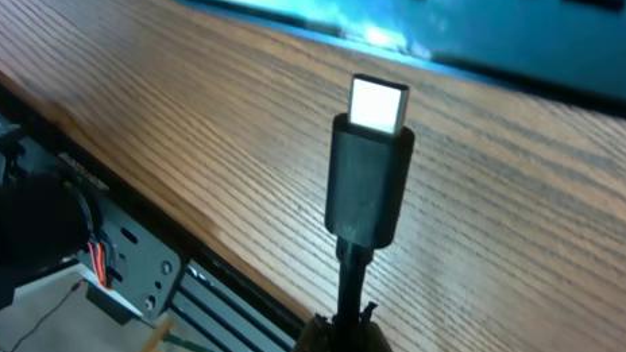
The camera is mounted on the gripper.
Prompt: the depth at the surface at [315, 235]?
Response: It's 28.7 centimeters away.

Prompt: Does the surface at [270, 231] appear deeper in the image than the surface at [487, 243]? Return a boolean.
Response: True

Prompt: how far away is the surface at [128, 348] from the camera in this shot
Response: I'd estimate 192.6 centimeters.

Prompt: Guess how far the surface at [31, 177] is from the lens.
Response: The camera is 31.1 centimeters from the surface at [31, 177].

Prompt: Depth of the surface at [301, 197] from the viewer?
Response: Roughly 28.3 centimeters.

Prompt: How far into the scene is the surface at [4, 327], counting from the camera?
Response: It's about 232.0 centimeters away.

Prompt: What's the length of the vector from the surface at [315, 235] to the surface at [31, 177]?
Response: The distance is about 19.6 centimeters.

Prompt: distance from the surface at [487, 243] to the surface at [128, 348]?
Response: approx 202.6 centimeters

